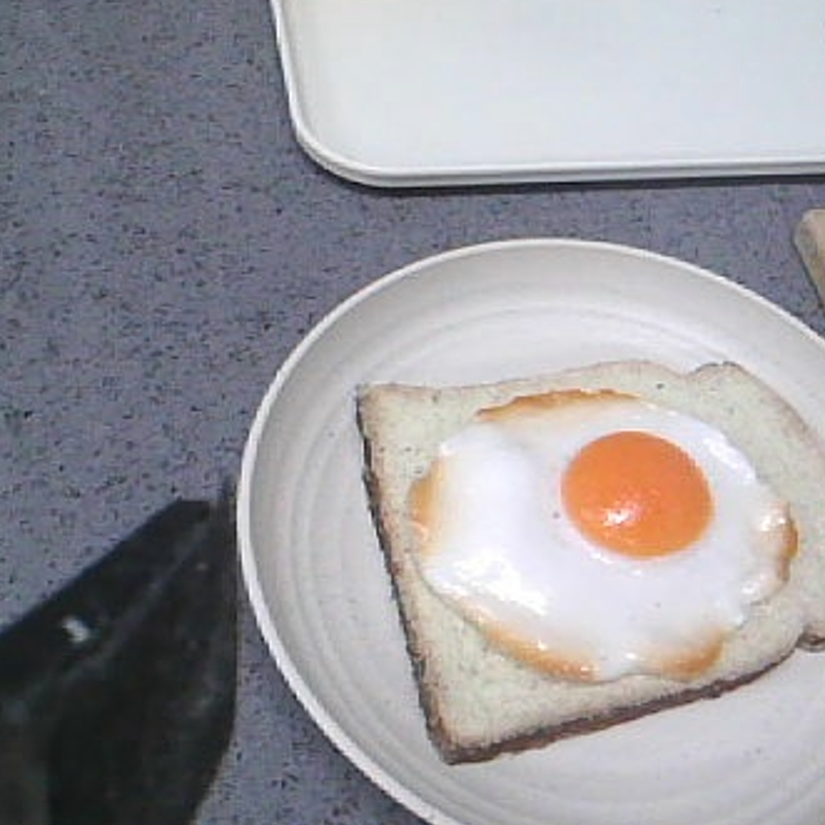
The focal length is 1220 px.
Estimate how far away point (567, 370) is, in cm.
38.7
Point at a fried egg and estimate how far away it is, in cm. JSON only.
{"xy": [594, 527], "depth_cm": 32.7}
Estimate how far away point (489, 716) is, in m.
0.296
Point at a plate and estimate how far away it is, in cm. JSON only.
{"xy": [716, 791], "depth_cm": 31.0}
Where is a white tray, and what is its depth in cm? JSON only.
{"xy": [659, 3], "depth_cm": 55.2}
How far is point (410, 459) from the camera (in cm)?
33.6
